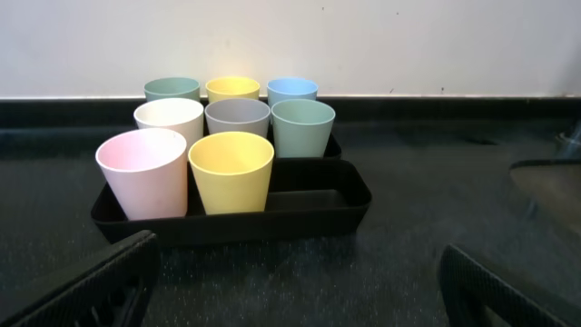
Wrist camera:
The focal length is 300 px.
Input: Give me the range from the camera to the pink cup at (143, 171). No need to be exact.
Output: around 9in
Input: In this wrist-cam shot, is the pink cup at (143, 171) right of the fingers?
Output: no
